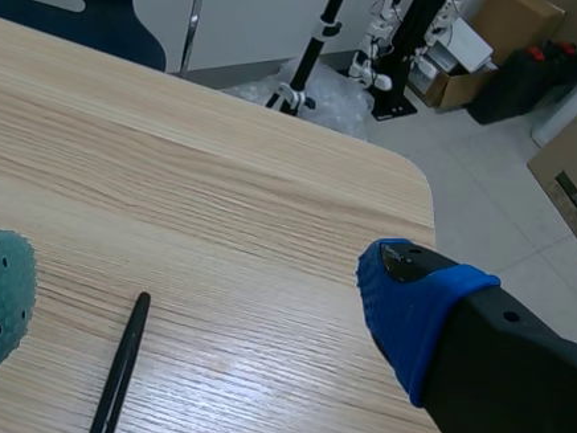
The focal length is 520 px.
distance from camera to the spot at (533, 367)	7.8 centimetres
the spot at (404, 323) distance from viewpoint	10.8 centimetres
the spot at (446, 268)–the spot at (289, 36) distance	151.7 centimetres
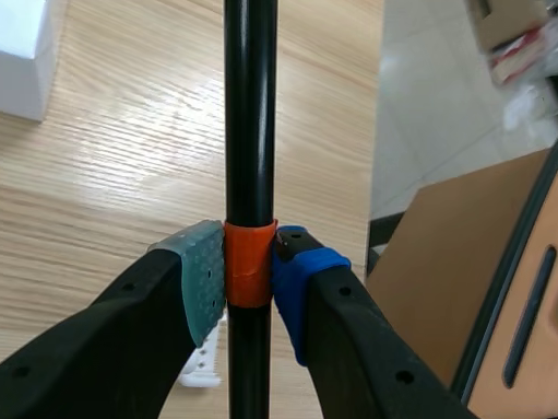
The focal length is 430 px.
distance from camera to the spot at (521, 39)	153.6 centimetres
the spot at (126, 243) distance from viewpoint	27.3 centimetres
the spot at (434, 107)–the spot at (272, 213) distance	149.0 centimetres
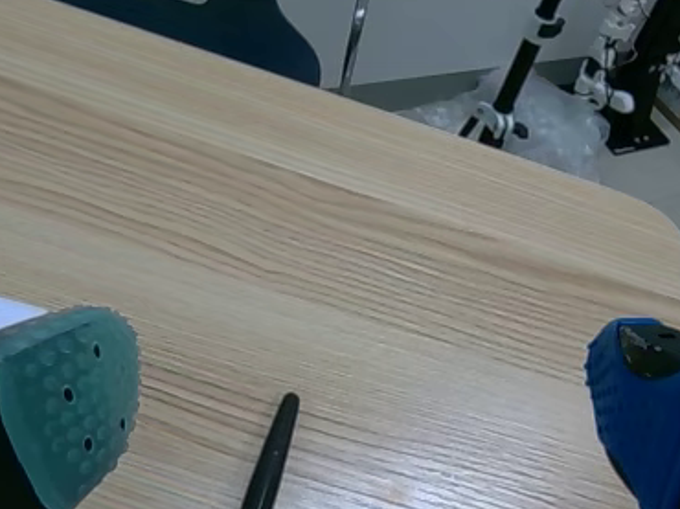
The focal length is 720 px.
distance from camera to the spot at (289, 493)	27.3 centimetres
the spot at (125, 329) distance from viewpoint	12.2 centimetres
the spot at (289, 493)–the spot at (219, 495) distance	2.6 centimetres
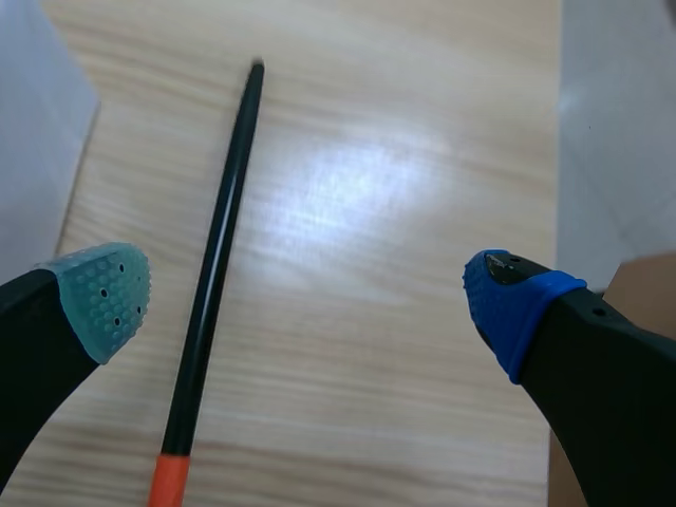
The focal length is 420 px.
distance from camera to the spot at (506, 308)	9.3 centimetres
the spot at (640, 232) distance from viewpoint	108.5 centimetres
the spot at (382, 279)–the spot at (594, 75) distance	131.1 centimetres
